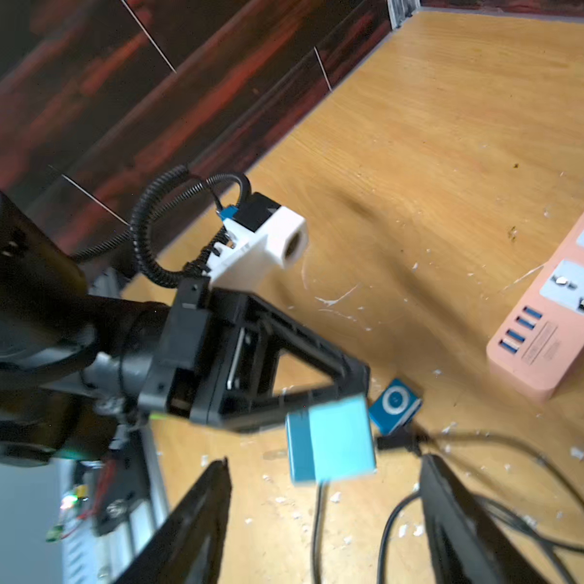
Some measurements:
The z-distance from the camera to the adapter located at (332,438) is 0.154 meters.
Side to side, the width of the adapter located at (332,438) is about 0.040 meters.
